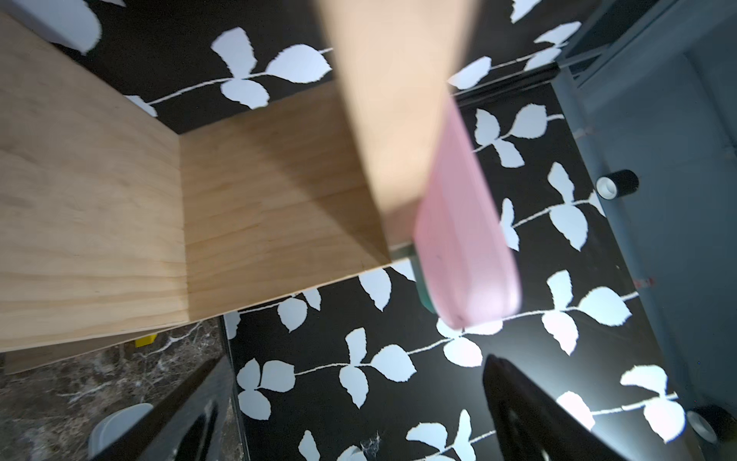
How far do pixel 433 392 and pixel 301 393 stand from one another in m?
0.33

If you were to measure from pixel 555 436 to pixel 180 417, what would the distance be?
9.5cm

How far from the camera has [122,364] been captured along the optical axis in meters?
0.38

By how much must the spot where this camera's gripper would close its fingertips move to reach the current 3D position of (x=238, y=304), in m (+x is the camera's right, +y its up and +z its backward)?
(-0.123, -0.025, -0.163)

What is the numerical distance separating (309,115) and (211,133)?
4.56 inches

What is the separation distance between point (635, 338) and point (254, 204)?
82.3 cm

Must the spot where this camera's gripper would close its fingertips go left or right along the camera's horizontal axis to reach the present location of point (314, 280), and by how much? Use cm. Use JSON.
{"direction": "left", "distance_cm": 4.7}

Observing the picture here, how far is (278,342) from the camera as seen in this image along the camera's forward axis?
670mm

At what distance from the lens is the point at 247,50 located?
378mm

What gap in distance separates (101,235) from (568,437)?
279mm

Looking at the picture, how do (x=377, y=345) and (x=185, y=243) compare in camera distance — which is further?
(x=377, y=345)

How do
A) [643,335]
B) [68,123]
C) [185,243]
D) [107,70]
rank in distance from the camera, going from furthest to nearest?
[643,335] → [107,70] → [185,243] → [68,123]

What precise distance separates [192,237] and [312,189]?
0.448 feet

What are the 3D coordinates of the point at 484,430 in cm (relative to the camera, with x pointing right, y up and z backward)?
(28.1, -44.2, -59.1)

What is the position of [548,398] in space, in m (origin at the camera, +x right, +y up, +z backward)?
(0.053, -0.047, -0.073)

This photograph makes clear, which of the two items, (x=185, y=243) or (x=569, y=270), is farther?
(x=569, y=270)

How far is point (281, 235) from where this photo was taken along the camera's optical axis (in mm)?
265

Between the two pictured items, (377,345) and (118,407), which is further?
(377,345)

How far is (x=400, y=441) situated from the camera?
61.0cm

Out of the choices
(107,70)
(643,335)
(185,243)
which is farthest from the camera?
(643,335)

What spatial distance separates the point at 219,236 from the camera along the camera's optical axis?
27.2 cm

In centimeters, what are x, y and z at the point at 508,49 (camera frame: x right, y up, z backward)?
(31.0, 34.5, -54.7)

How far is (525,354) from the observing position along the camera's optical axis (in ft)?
1.96

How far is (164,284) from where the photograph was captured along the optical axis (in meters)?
0.23

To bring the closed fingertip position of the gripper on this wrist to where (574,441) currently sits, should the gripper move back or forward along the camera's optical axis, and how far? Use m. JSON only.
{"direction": "back", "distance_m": 0.035}

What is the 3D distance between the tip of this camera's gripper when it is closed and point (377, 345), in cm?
59.4

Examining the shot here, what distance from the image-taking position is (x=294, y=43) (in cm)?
38.8
